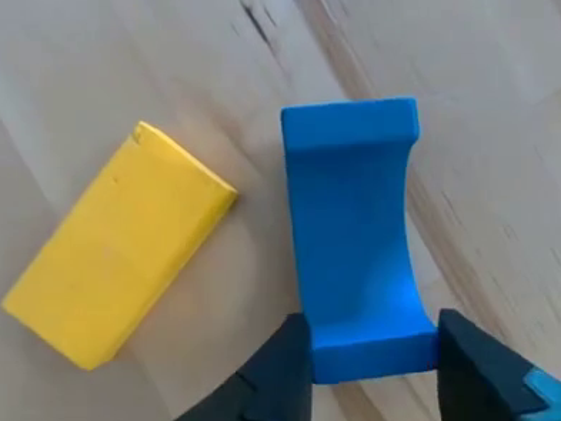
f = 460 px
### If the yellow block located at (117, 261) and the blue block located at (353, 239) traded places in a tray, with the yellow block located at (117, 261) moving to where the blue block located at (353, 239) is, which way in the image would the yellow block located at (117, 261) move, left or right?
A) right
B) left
A) right

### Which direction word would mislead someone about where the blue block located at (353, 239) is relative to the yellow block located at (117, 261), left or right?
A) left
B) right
A) left

